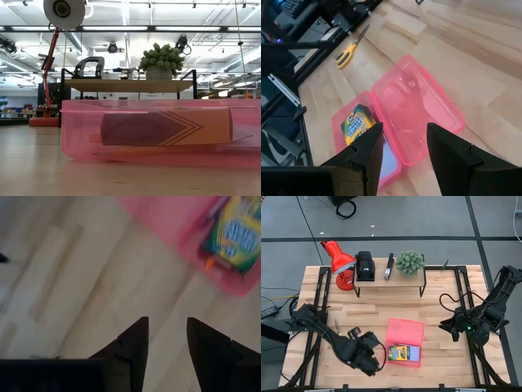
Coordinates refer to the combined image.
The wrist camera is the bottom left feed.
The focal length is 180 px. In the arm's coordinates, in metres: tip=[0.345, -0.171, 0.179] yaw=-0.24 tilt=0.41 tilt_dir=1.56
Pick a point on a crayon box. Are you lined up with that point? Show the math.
Crayon box: at (248, 231)
Going straight down, the gripper lands at: (171, 313)
Offset right in the image ≈ 0.106 m
Offset up in the image ≈ 0.113 m
Image right, in the arm's axes = (cos(yaw), sin(yaw)) = (cos(-0.24), sin(-0.24)) = (0.971, -0.238)
Image up, in the arm's axes = (-sin(yaw), cos(yaw)) = (0.238, 0.971)
Move = offset right × image right + offset up × image up = 0.106 × (0.971, -0.238) + 0.113 × (0.238, 0.971) = (0.130, 0.084) m
New position = tip + move = (0.345, -0.171) + (0.130, 0.084) = (0.475, -0.087) m
Distance to move = √(0.130² + 0.084²) = 0.155 m
Lined up (within 0.02 m)? 0.155 ≥ 0.02, so no
